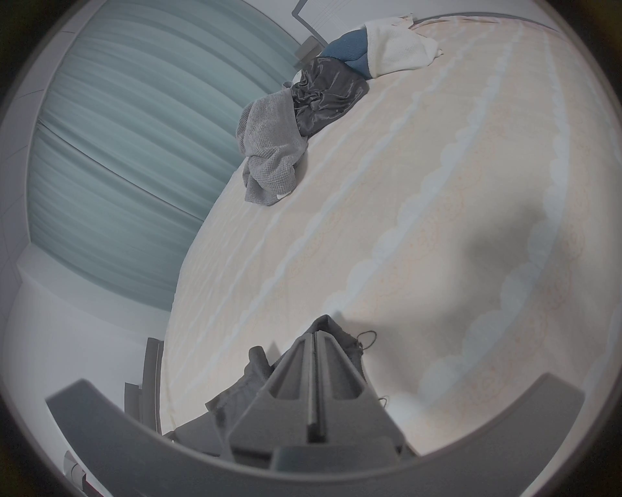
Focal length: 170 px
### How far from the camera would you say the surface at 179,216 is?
49.5 in

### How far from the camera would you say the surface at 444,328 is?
2.5 in

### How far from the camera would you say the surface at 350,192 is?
5.9 in

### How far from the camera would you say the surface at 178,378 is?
13.2 in

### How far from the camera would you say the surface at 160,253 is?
53.3 in

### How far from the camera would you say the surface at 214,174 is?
46.4 in

